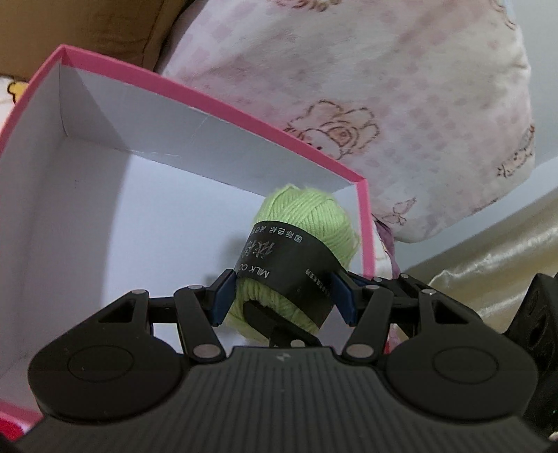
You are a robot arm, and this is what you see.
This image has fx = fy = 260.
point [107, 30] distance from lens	13.1 centimeters
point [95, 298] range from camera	16.3 centimeters
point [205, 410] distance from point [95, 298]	18.6 centimeters
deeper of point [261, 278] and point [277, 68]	Point [277, 68]
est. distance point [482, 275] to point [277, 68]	65.6 centimeters
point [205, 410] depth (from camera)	4.0 centimeters
